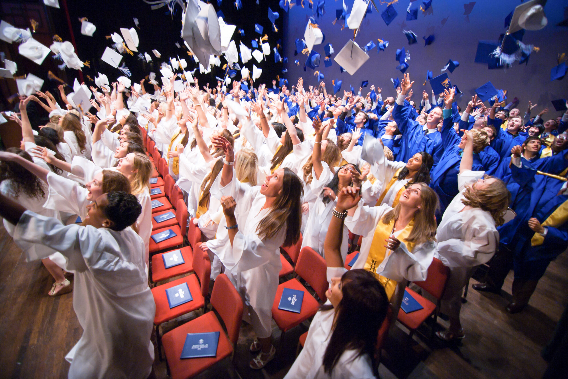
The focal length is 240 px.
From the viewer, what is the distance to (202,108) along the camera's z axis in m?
4.49

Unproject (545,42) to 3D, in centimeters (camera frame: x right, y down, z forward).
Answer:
(633, -357, 584)

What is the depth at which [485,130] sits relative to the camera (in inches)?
144

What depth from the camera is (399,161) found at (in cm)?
400

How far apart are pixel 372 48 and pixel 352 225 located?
7.69 meters

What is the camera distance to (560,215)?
266 cm

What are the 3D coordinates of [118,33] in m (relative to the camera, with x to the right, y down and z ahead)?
(-6.73, -6.36, 9.83)

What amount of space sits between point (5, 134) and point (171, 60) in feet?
16.3

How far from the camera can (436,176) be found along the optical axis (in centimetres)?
364

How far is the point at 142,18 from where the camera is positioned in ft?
34.1

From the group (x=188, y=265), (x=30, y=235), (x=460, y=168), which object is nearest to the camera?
(x=30, y=235)

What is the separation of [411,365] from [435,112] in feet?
12.4

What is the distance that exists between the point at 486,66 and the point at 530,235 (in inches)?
248

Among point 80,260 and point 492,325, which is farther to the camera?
point 492,325

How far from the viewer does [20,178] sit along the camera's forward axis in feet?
6.93

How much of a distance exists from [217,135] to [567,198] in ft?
12.9

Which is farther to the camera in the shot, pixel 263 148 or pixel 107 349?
pixel 263 148

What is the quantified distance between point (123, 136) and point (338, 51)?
11209 mm

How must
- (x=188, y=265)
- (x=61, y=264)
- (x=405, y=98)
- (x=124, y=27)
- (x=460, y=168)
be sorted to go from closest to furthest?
(x=61, y=264), (x=188, y=265), (x=460, y=168), (x=405, y=98), (x=124, y=27)

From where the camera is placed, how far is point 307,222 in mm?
2939

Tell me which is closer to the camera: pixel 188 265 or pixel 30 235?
pixel 30 235

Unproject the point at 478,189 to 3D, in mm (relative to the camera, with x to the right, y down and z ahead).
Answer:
(1752, 0, 2178)

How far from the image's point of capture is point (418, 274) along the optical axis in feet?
5.76
